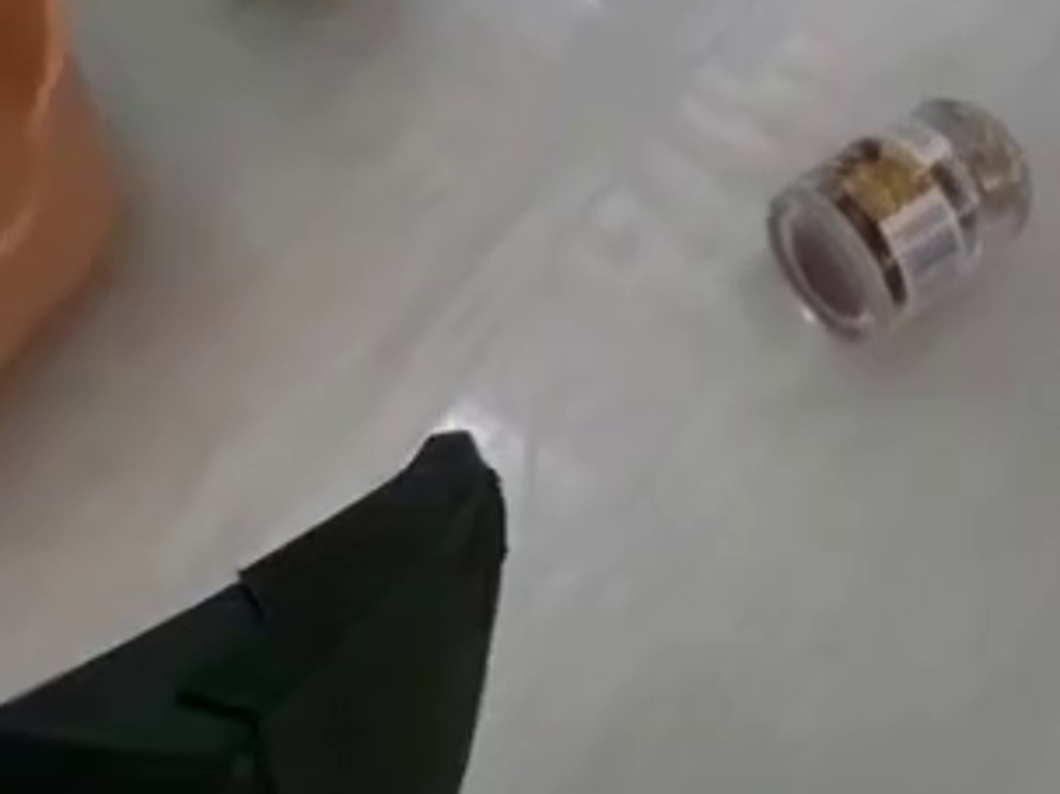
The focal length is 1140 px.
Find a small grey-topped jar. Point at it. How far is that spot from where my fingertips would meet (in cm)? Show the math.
Where the fingertips would meet: at (794, 495), depth ~ 11.0 cm
Small grey-topped jar: at (900, 211), depth ~ 25.1 cm
Forward = object depth - fingertip depth = 25.1 - 11.0 = 14.1 cm
Right of the fingertips ~ 3.7 cm
Down from the fingertips ~ -3.8 cm
Total distance = sqrt(forward**2 + right**2 + down**2) = sqrt(14.1**2 + 3.7**2 + (-3.8)**2) = 15.1 cm
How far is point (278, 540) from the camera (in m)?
0.26
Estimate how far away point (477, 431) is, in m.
0.27
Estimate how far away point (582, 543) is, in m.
0.26
